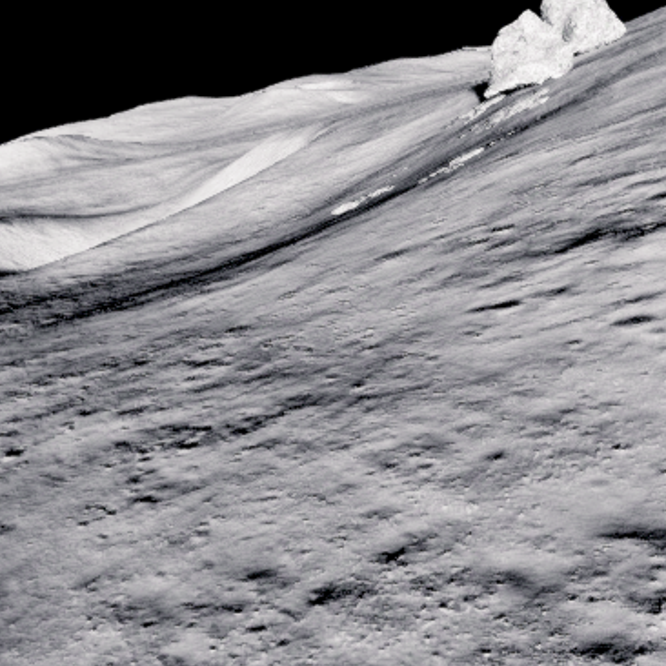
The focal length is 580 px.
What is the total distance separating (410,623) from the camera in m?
7.74

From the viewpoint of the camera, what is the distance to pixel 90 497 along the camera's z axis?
43.3ft

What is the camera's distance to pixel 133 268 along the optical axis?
53.7 metres

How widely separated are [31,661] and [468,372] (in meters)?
10.3

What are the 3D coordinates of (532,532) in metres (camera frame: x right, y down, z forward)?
(2.96, 3.02, 8.69)

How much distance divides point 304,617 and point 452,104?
67.2m

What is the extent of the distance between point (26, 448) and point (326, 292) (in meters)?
11.5

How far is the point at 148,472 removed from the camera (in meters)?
13.6

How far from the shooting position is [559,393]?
1167 centimetres

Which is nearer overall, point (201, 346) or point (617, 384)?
point (617, 384)

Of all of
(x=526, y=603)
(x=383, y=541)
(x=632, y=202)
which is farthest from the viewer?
(x=632, y=202)

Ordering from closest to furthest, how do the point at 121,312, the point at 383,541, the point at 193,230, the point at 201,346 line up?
the point at 383,541
the point at 201,346
the point at 121,312
the point at 193,230

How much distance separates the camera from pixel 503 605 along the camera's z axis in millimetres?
7654

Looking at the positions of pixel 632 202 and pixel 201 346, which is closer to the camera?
pixel 632 202

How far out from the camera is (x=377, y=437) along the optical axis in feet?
40.0

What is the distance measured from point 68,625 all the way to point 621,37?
69.9m

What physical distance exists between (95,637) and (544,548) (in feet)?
23.8

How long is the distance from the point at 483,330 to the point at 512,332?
80 cm

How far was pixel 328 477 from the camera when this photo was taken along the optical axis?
11.4 m

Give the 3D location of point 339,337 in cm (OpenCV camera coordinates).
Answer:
(14, 21, 1771)

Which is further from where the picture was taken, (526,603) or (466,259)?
(466,259)

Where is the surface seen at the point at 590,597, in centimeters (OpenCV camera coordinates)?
(330, 344, 743)

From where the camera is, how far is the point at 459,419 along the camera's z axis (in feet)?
39.0
